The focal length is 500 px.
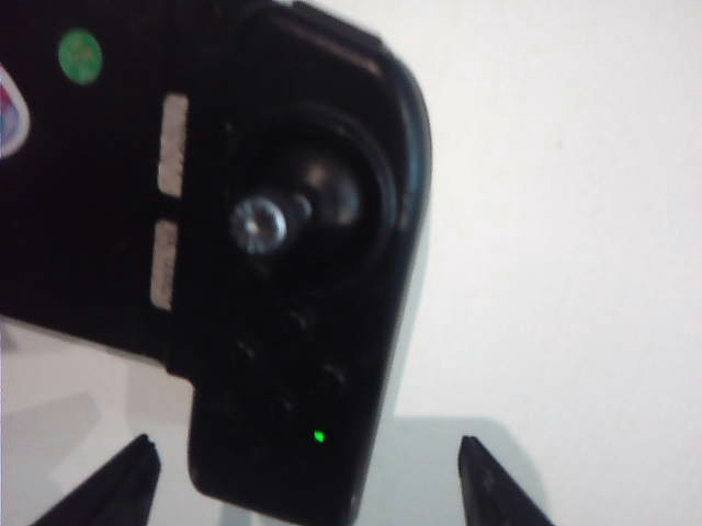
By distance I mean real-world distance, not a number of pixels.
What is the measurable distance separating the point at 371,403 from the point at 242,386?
0.028 m

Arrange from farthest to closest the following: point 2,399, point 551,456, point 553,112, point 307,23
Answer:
1. point 2,399
2. point 551,456
3. point 553,112
4. point 307,23

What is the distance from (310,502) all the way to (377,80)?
90 mm

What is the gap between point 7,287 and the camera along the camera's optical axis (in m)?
0.126

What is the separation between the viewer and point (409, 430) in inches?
5.60

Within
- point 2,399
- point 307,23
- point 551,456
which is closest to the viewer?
point 307,23

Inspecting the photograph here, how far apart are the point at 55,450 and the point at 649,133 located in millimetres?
204

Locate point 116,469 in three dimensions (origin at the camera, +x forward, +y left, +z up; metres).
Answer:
(0.085, 0.041, -0.035)

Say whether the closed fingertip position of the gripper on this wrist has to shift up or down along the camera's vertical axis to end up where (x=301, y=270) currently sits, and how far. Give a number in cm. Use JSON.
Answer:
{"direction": "up", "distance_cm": 3.5}

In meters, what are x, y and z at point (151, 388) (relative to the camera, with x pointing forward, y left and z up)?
(0.158, 0.065, -0.040)

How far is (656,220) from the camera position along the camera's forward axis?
0.115 meters

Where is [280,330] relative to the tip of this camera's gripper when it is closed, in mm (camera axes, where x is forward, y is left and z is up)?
(8, 7, 23)

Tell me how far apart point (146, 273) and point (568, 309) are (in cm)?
10.2

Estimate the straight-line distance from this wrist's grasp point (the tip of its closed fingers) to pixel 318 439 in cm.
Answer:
1.1

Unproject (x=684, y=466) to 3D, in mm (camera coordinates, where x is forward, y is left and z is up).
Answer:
(128, -84, -53)

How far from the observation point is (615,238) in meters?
0.118

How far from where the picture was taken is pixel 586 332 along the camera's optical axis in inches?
4.92

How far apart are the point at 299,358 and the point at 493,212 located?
5.9cm

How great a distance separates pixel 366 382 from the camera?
0.101 metres

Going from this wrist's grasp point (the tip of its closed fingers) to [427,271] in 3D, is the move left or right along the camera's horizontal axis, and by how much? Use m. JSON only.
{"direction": "right", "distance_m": 0.027}

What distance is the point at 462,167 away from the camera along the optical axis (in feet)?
0.397

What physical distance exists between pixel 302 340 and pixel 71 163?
0.066m

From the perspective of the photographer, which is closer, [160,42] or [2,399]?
[160,42]

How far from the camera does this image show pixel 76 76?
0.108 metres

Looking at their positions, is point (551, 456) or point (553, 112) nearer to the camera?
point (553, 112)

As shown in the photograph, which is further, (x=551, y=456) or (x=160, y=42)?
(x=551, y=456)

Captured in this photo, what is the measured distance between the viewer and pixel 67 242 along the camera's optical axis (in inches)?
4.68
